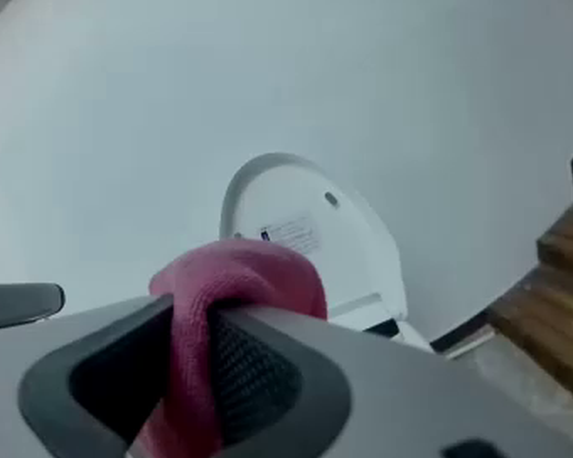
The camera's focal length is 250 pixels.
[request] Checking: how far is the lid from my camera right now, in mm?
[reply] about 696 mm
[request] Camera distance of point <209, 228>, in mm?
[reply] about 839 mm
